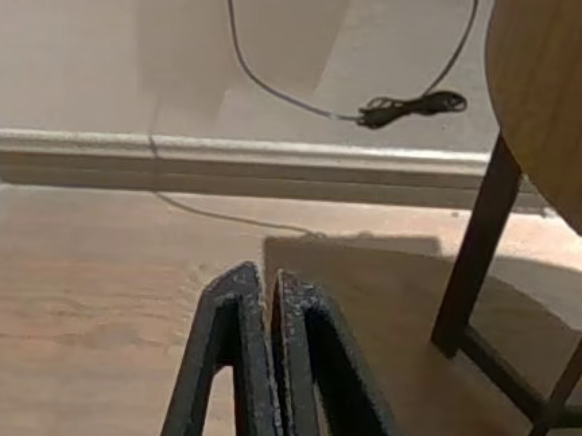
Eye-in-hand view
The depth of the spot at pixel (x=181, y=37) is 937 mm.
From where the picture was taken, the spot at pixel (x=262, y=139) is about 1102 mm away.
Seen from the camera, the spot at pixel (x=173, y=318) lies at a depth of 1053 mm.
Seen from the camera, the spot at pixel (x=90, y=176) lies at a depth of 1157 mm.
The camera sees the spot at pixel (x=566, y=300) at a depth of 1106 mm.
